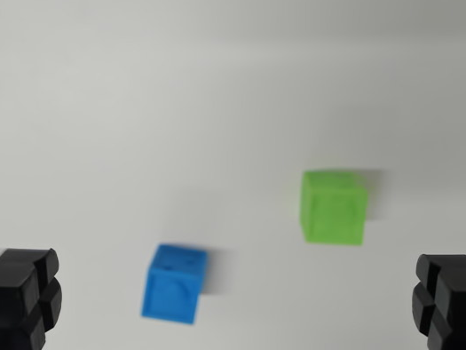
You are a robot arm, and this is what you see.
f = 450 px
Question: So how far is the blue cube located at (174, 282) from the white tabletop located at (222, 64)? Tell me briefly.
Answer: That's roughly 22.2 centimetres.

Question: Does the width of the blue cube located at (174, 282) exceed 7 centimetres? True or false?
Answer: false

